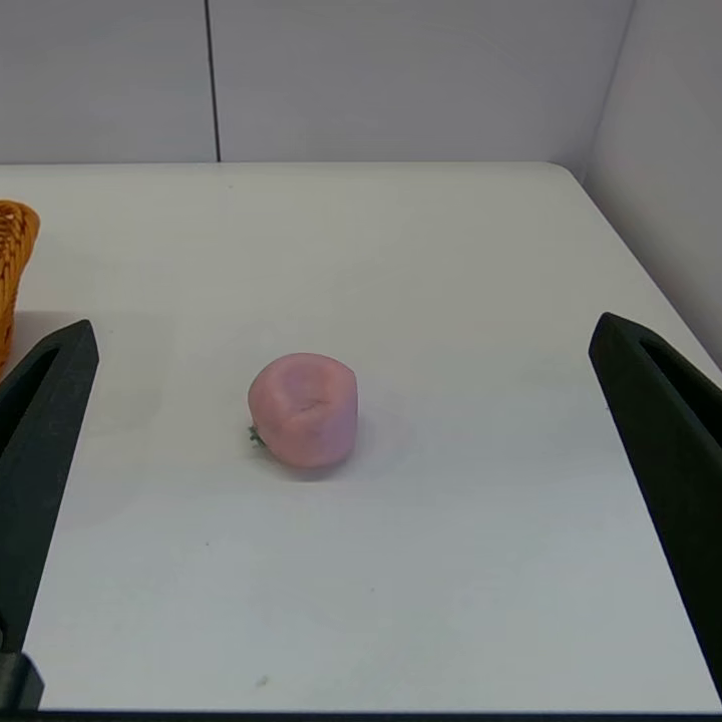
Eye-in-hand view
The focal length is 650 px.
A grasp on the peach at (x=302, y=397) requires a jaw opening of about 0.06 m.
